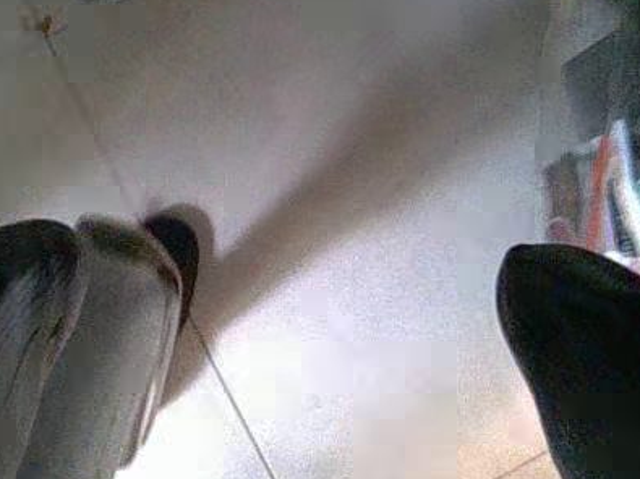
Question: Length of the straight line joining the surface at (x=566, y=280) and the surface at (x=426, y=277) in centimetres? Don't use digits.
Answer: Fifty-eight centimetres

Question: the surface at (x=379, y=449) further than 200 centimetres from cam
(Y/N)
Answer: N

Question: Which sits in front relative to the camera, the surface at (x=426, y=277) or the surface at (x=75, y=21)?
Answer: The surface at (x=75, y=21)

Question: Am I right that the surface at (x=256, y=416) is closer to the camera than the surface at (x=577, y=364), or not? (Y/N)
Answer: N

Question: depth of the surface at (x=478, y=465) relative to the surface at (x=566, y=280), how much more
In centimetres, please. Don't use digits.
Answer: Sixty centimetres

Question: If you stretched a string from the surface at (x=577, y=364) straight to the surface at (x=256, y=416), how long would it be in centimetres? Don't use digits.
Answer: Fifty-nine centimetres

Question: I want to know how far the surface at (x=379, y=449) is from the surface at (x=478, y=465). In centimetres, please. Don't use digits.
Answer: Ten centimetres

